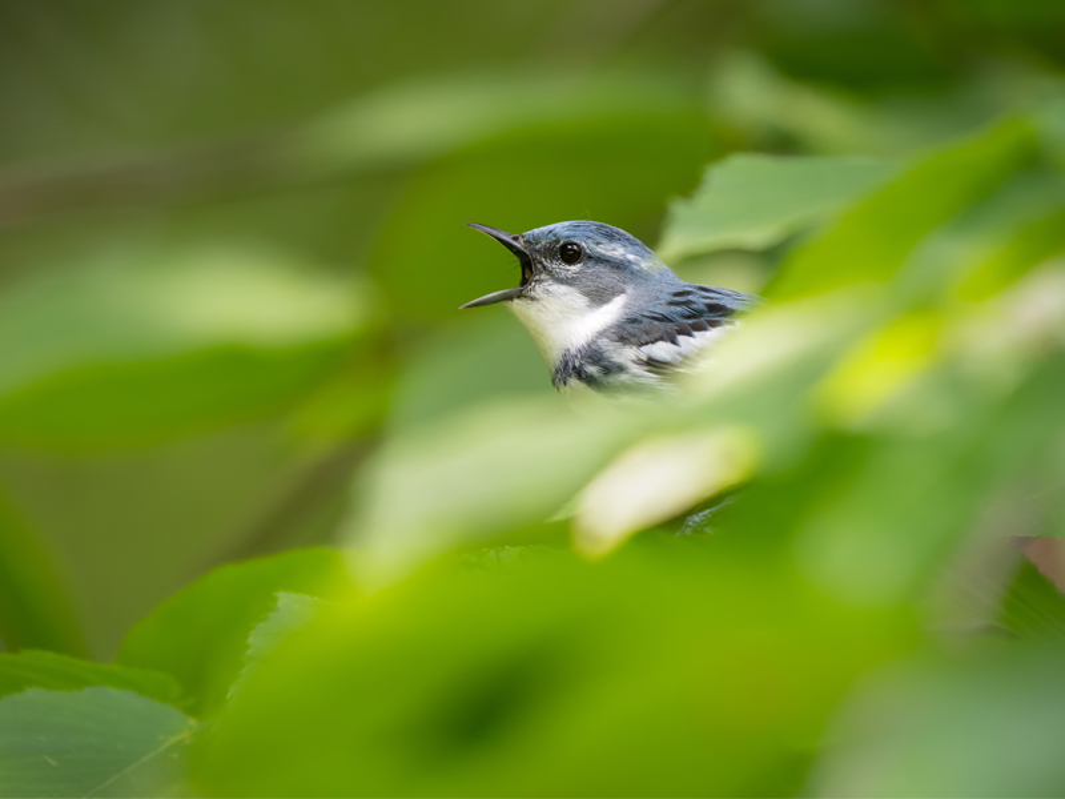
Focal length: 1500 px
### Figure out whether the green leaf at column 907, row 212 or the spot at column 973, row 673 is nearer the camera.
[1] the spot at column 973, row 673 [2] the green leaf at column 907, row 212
1

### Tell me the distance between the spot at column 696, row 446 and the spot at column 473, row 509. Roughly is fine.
1 inch

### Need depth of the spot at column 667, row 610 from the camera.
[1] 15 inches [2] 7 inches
2

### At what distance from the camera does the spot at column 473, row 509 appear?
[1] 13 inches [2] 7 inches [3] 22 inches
2

